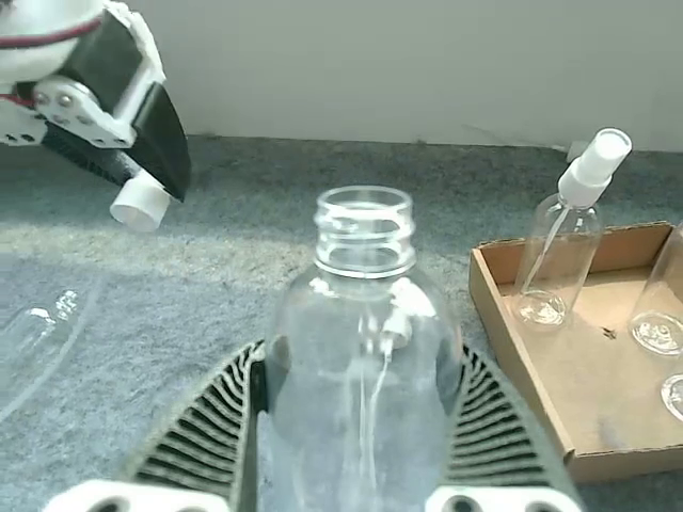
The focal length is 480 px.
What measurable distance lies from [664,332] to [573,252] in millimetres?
102

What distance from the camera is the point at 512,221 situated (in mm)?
420

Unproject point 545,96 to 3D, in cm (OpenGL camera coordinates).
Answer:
(18.7, 15.6, -46.9)

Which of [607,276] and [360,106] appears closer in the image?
[607,276]

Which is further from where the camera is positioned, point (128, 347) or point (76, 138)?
point (128, 347)

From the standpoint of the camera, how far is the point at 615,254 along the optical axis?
0.360 metres

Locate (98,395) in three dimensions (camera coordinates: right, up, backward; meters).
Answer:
(-0.167, -0.091, -0.315)

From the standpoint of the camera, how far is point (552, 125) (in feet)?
1.598

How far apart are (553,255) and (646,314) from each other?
0.331 ft

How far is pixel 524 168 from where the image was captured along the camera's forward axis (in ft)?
1.561

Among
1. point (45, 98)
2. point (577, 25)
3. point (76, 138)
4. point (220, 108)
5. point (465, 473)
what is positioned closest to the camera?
point (465, 473)

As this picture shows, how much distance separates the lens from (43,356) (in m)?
0.340

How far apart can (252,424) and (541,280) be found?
0.846 feet

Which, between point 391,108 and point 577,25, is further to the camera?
point 391,108

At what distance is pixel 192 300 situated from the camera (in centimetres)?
37.2

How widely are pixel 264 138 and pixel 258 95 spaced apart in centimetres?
4.9

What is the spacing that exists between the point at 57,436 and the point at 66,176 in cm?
31.4

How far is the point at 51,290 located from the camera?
38.8 cm

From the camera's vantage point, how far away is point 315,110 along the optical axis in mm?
517

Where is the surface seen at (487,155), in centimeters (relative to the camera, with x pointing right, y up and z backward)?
(13.7, 10.4, -49.4)

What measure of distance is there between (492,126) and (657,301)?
23.8 centimetres

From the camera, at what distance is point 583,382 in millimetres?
303

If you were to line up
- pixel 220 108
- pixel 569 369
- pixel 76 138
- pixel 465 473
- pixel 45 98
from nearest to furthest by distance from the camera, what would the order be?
1. pixel 465 473
2. pixel 45 98
3. pixel 76 138
4. pixel 569 369
5. pixel 220 108
